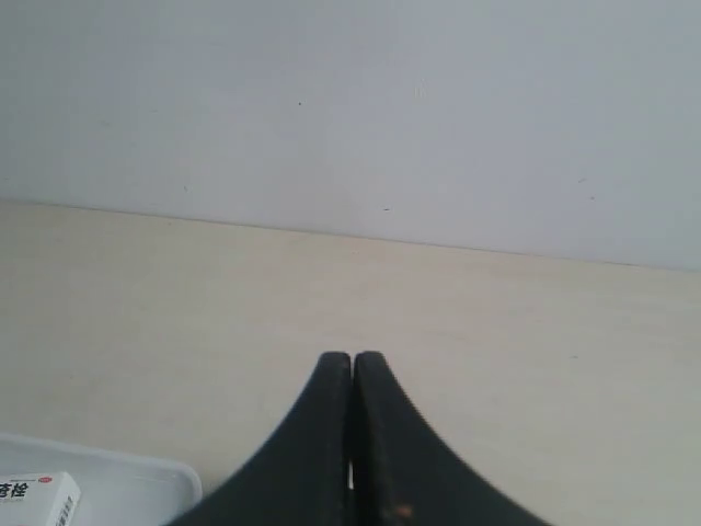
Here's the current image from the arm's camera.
How far does the camera sit from the tray seen at (111, 482)? In mm, please.
Answer: 423 millimeters
what is distance of the spot at (302, 161) to the camera
In mm, please.
Answer: 612 millimeters
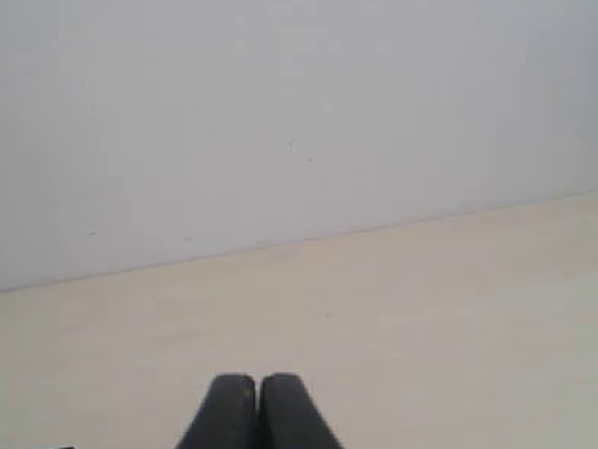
How far does the camera sit from the spot at (205, 425)? In mm, please.
Answer: 97 millimeters
what is distance of the spot at (25, 232) to the camera
In mm, please.
Answer: 696 millimeters
